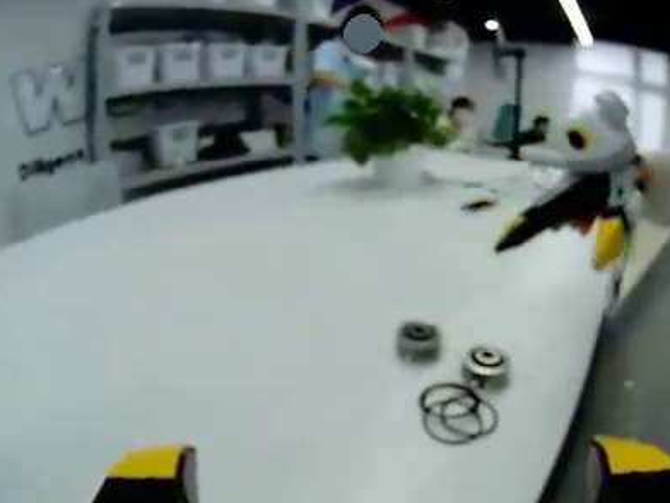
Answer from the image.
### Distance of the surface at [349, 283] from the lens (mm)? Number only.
449

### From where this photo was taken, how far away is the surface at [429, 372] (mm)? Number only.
285

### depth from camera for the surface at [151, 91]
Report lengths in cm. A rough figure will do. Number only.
182

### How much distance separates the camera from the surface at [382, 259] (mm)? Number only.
521

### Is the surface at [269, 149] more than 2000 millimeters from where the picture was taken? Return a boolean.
true

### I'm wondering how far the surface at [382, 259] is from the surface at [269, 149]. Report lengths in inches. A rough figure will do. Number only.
97

